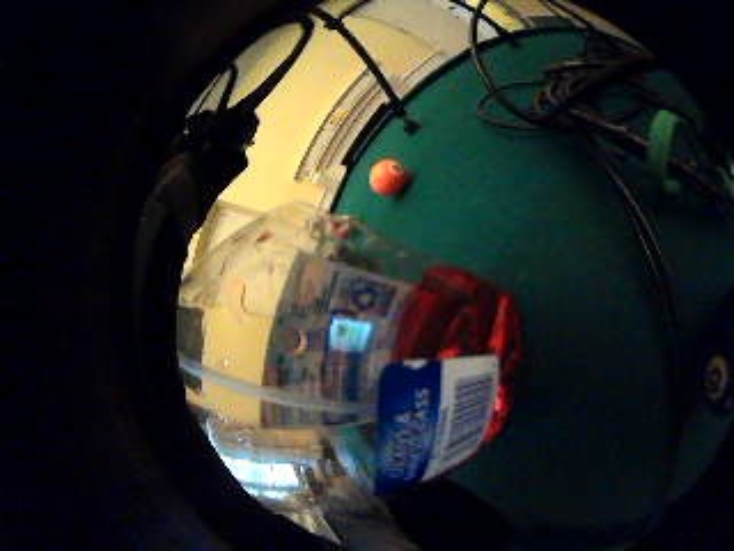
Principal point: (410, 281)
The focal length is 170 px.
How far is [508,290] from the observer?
105mm

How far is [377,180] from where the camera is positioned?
0.232 metres
